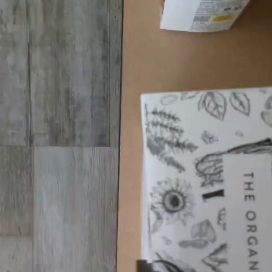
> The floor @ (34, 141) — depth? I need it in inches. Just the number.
14.5
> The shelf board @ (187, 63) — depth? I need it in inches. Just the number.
11.5
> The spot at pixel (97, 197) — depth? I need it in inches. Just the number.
14.4
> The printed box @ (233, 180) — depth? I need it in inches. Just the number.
4.2
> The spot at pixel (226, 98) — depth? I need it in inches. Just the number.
4.3
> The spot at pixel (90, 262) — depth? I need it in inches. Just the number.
14.4
